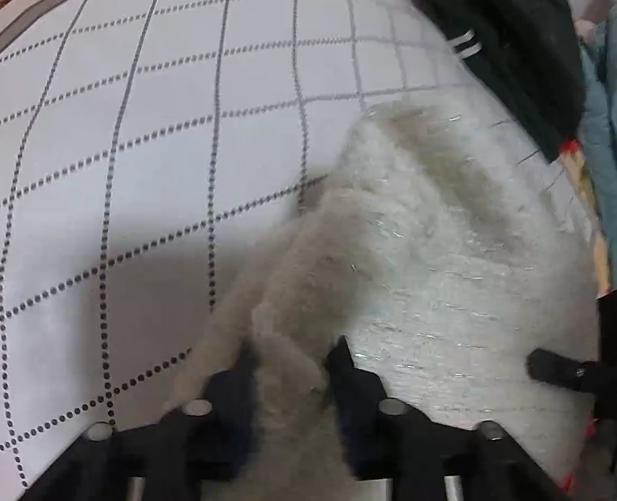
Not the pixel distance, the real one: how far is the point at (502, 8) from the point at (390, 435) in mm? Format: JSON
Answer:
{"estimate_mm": 448}
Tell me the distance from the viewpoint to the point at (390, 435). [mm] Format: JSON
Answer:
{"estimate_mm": 68}
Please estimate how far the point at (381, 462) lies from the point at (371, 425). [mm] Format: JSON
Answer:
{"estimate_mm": 11}
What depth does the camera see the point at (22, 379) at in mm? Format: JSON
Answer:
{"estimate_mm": 101}
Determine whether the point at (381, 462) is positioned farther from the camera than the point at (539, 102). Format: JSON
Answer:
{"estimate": false}
